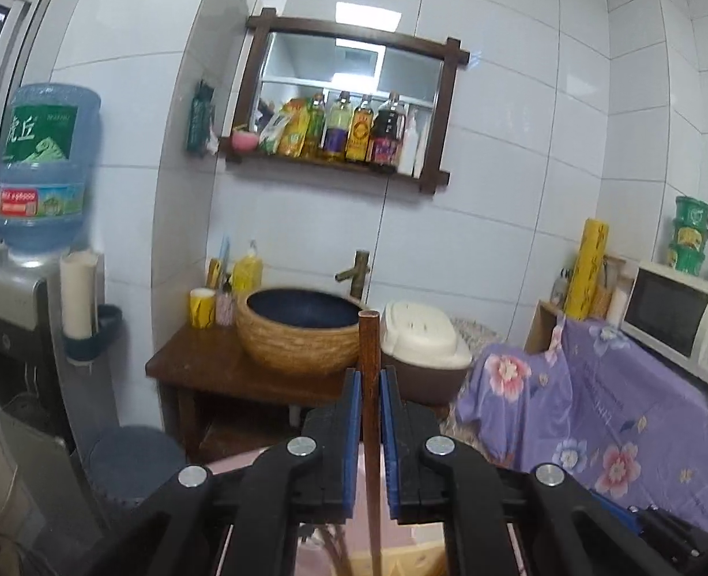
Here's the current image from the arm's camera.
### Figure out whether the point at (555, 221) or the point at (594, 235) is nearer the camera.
the point at (594, 235)

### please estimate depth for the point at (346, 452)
0.08 m

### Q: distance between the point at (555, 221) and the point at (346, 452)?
1.42 m

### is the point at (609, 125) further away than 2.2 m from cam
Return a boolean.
false

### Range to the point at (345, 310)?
1.11 m

